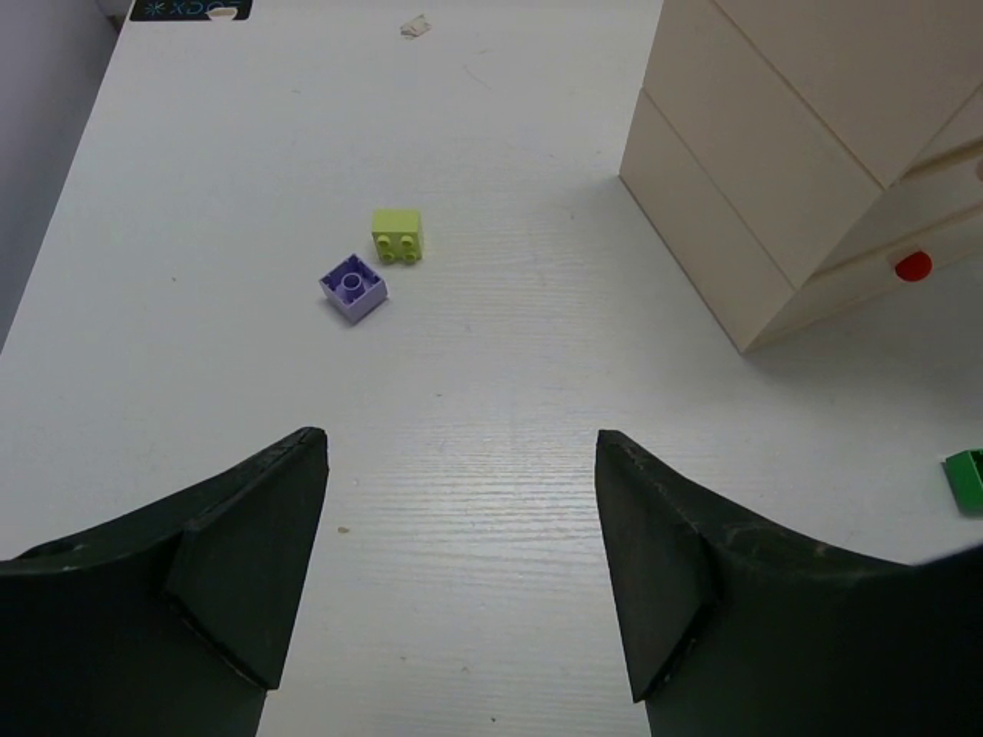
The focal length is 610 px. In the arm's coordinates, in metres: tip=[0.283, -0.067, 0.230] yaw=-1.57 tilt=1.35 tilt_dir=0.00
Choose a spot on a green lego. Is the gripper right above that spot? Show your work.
Green lego: at (963, 467)
Going straight down, the gripper lands at: (465, 573)
Gap right in the image ≈ 0.292 m
Gap up in the image ≈ 0.058 m
Image right, in the arm's axes = (cos(yaw), sin(yaw)) = (cos(-1.57), sin(-1.57)) = (0.001, -1.000)
Image up, in the arm's axes = (-sin(yaw), cos(yaw)) = (1.000, 0.001)
Move = gap right × image right + gap up × image up = 0.292 × (0.001, -1.000) + 0.058 × (1.000, 0.001) = (0.058, -0.292) m
Target = tip + move = (0.283, -0.067) + (0.058, -0.292) = (0.341, -0.359) m
Length of the move = √(0.058² + (-0.292)²) = 0.298 m
Lined up (within 0.02 m)? 0.298 ≥ 0.02, so no
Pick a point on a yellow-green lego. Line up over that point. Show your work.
Yellow-green lego: at (397, 229)
Going straight down, the gripper lands at: (465, 573)
Gap right in the image ≈ -0.051 m
Gap up in the image ≈ 0.219 m
Image right, in the arm's axes = (cos(yaw), sin(yaw)) = (cos(-1.57), sin(-1.57)) = (0.001, -1.000)
Image up, in the arm's axes = (-sin(yaw), cos(yaw)) = (1.000, 0.001)
Move = gap right × image right + gap up × image up = -0.051 × (0.001, -1.000) + 0.219 × (1.000, 0.001) = (0.219, 0.051) m
Target = tip + move = (0.283, -0.067) + (0.219, 0.051) = (0.502, -0.016) m
Length of the move = √(0.219² + 0.051²) = 0.225 m
Lined up to begin with (within 0.02 m)? 0.225 ≥ 0.02, so no
